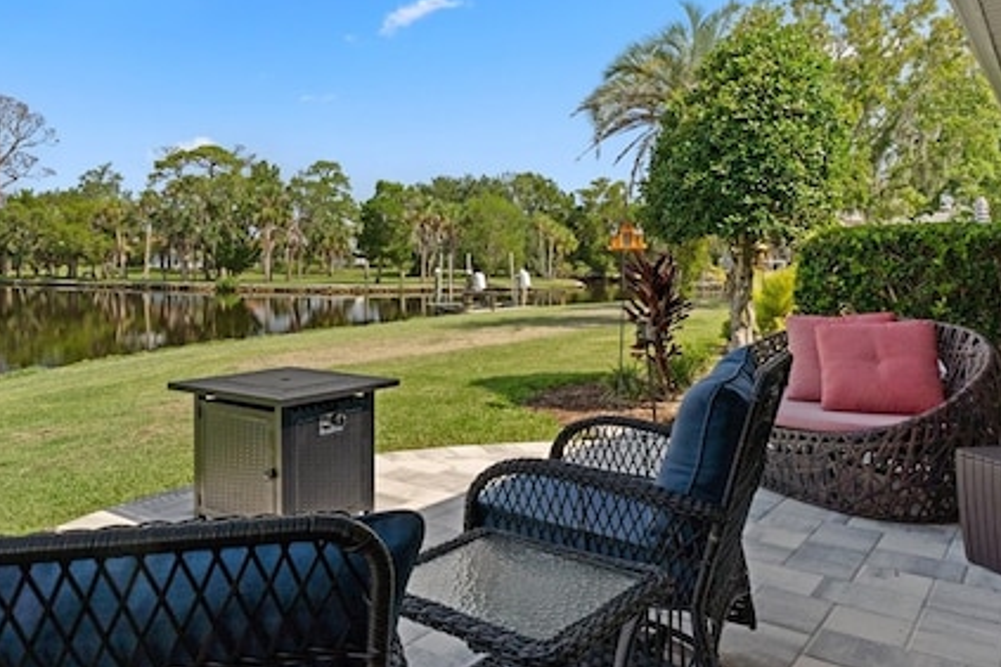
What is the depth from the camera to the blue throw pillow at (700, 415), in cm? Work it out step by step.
Opposite edges: (746, 346), (698, 499)
True span parallel to the image plane ≈ 40.3 cm
Apparent span = sqrt((746 - 698)^2 + (499 - 346)^2) = 160 px
Focal length ≈ 800 px
Distance from the camera = focal length * true span / apparent span = 800 * 40.3 / 160 = 201.5 cm
